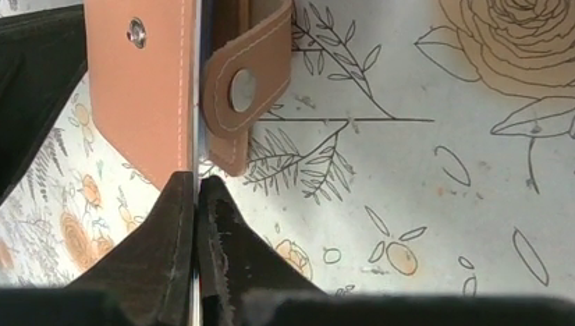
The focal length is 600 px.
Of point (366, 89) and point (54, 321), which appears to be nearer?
point (54, 321)

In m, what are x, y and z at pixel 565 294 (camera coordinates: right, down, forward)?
(0.057, 0.027, 0.137)

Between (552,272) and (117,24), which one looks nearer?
(552,272)

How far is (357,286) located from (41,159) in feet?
0.744

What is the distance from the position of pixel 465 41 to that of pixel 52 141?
0.248 meters

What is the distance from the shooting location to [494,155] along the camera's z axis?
0.136 m

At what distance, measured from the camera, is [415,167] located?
15.2 centimetres

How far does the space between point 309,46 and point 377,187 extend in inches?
1.61

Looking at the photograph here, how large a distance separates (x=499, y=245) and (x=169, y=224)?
78mm

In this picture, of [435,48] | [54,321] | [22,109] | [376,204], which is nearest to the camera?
[54,321]

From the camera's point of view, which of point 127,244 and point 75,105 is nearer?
point 127,244

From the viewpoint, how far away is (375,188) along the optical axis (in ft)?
0.536

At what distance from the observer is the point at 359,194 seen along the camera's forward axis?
0.168 metres

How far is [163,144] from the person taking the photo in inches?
6.87

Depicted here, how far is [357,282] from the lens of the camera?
181 mm

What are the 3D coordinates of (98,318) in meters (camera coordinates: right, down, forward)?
(-0.011, 0.009, 0.035)

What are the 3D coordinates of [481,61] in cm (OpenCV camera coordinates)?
(3.9, -2.1, 12.9)

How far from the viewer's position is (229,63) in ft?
0.473

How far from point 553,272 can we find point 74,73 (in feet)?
0.556

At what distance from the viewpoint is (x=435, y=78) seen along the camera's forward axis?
13.8 centimetres

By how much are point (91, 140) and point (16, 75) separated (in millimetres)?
73

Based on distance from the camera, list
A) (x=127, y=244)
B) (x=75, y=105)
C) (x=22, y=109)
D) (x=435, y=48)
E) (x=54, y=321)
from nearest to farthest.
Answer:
1. (x=54, y=321)
2. (x=127, y=244)
3. (x=435, y=48)
4. (x=22, y=109)
5. (x=75, y=105)

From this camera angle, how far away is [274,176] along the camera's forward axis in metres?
0.191
